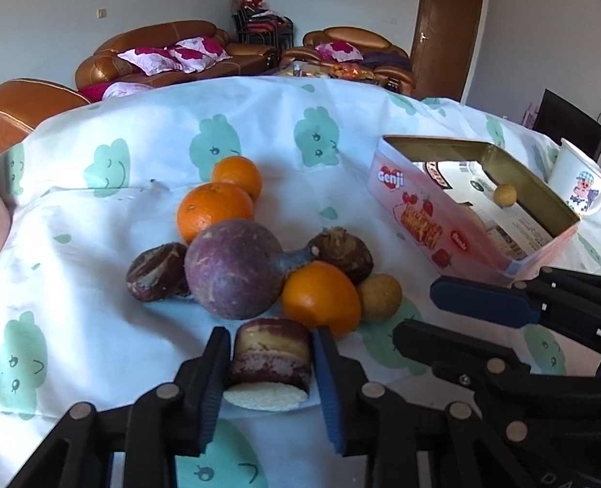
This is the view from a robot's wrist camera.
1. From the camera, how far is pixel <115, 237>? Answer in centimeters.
17.1
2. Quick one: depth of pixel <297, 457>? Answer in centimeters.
9.8
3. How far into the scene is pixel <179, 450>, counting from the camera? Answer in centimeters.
5.9
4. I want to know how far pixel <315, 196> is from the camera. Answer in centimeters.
22.2
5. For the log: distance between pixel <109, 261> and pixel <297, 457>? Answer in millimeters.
152
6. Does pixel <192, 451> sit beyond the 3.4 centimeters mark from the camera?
Yes
